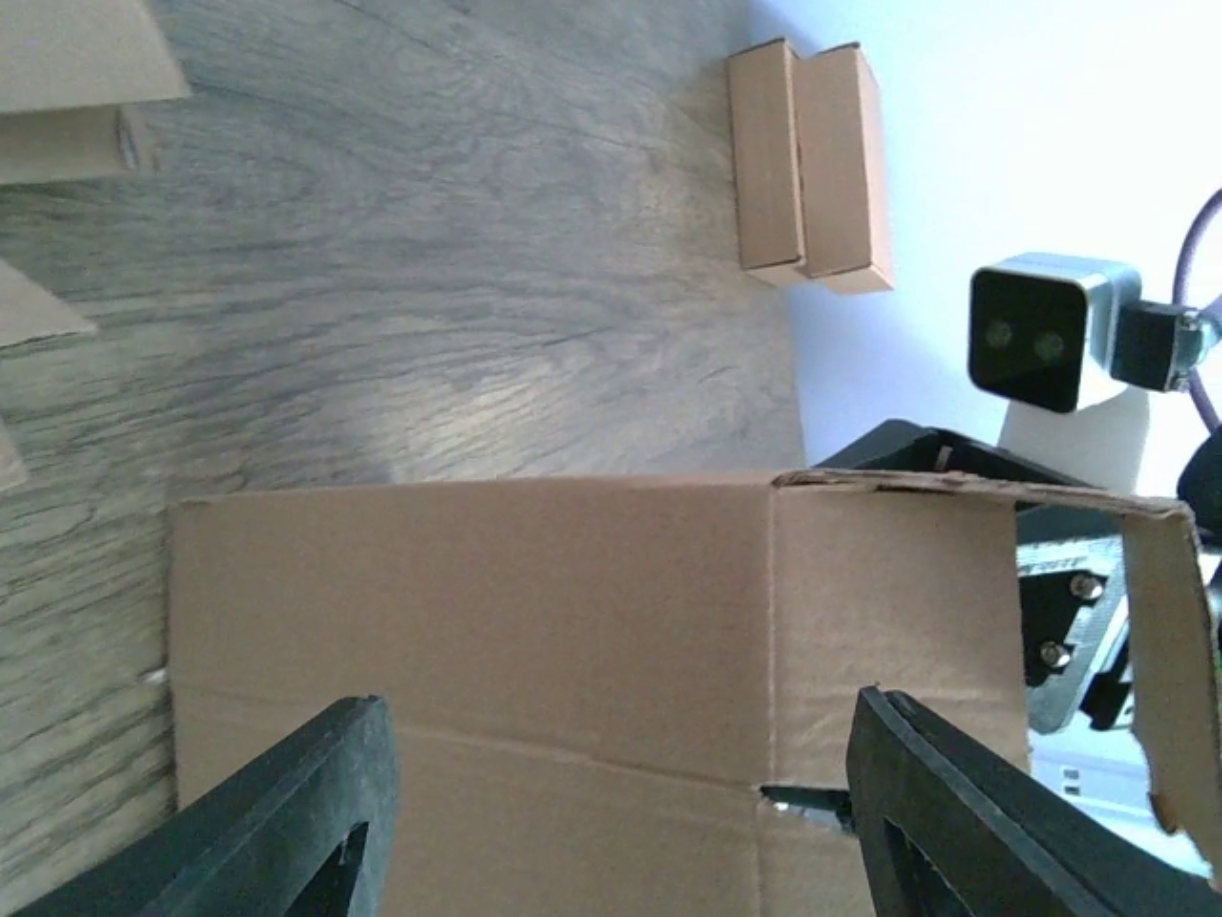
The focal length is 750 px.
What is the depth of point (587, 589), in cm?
14.1
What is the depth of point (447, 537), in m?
0.161
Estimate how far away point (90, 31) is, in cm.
17.1
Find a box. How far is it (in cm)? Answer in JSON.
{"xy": [808, 115], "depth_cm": 61.0}
